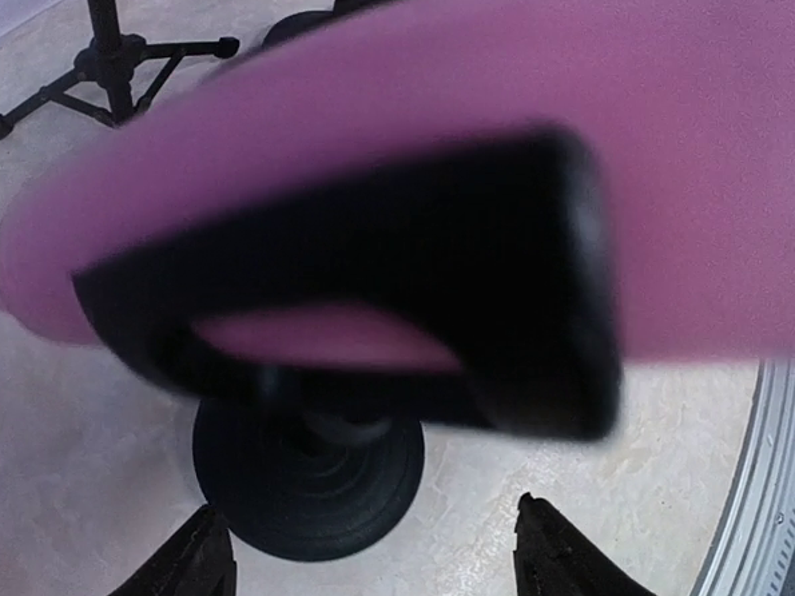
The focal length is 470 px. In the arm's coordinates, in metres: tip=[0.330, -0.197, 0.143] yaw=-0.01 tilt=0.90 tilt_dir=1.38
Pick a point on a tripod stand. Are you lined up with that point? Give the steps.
Tripod stand: pixel (114, 55)
Spot straight below the gripper: (314, 509)
Offset right in the picture: about -0.123 m
Offset up in the picture: about 0.205 m
Picture right, in the arm's axes = (cos(yaw), sin(yaw)) = (cos(-0.01), sin(-0.01)) = (1.000, -0.010)
Picture up, in the arm's axes = (-sin(yaw), cos(yaw)) = (0.010, 1.000)
Move = offset right * picture right + offset up * picture up = -0.123 * (1.000, -0.010) + 0.205 * (0.010, 1.000) = (-0.121, 0.206) m
Goal = tip + move = (0.330, -0.197) + (-0.121, 0.206) = (0.209, 0.009) m
Length of the move = sqrt((-0.121)^2 + 0.206^2) = 0.239 m
Lined up (within 0.02 m)? 0.239 >= 0.02, so no
